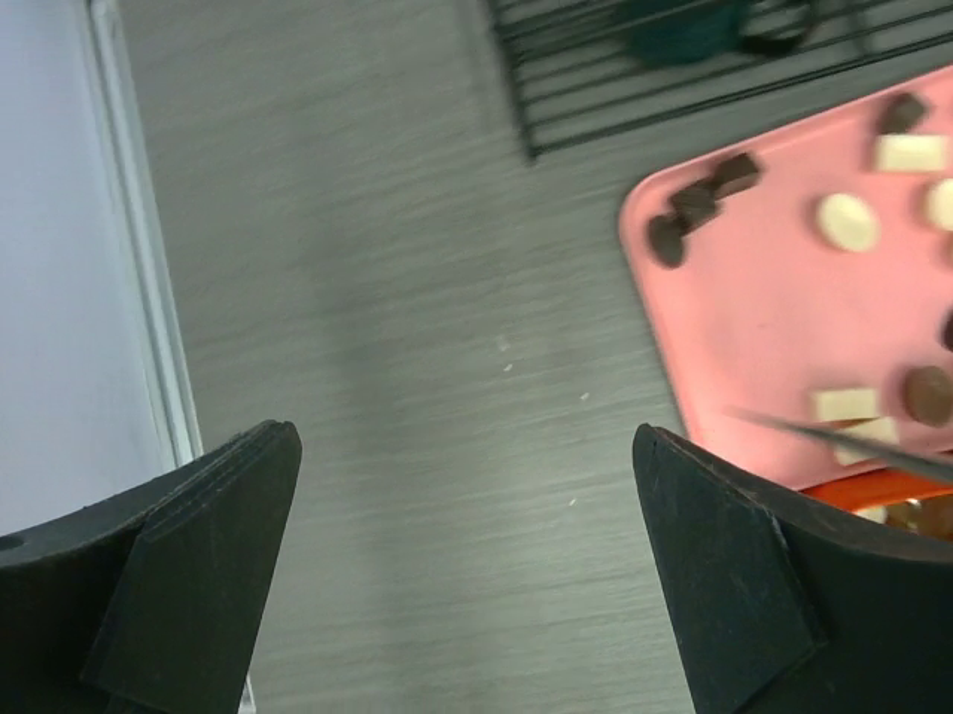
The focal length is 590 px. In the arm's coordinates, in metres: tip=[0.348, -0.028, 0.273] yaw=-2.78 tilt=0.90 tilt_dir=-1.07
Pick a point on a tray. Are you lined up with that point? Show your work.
Tray: at (772, 316)
Going straight down, the gripper lands at: (533, 390)
Offset right in the image ~ 0.153 m
Offset up in the image ~ 0.049 m
Image right, in the arm's axes = (cos(yaw), sin(yaw)) = (cos(-2.78), sin(-2.78)) = (-0.935, -0.354)
Image up, in the arm's axes = (-sin(yaw), cos(yaw)) = (0.354, -0.935)
Move = offset right * image right + offset up * image up = 0.153 * (-0.935, -0.354) + 0.049 * (0.354, -0.935) = (-0.126, -0.100) m
Goal = tip + move = (0.348, -0.028) + (-0.126, -0.100) = (0.222, -0.128) m
Length of the move = sqrt((-0.126)**2 + (-0.100)**2) = 0.161 m
Lined up (within 0.02 m)? 0.161 >= 0.02, so no
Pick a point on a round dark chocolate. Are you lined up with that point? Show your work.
Round dark chocolate: at (928, 386)
Going straight down, the gripper lands at: (533, 390)
Offset right in the image ~ 0.238 m
Offset up in the image ~ 0.004 m
Image right, in the arm's axes = (cos(yaw), sin(yaw)) = (cos(-2.78), sin(-2.78)) = (-0.935, -0.354)
Image up, in the arm's axes = (-sin(yaw), cos(yaw)) = (0.354, -0.935)
Move = offset right * image right + offset up * image up = 0.238 * (-0.935, -0.354) + 0.004 * (0.354, -0.935) = (-0.221, -0.088) m
Goal = tip + move = (0.348, -0.028) + (-0.221, -0.088) = (0.127, -0.116) m
Length of the move = sqrt((-0.221)**2 + (-0.088)**2) = 0.238 m
Lined up (within 0.02 m)? 0.238 >= 0.02, so no
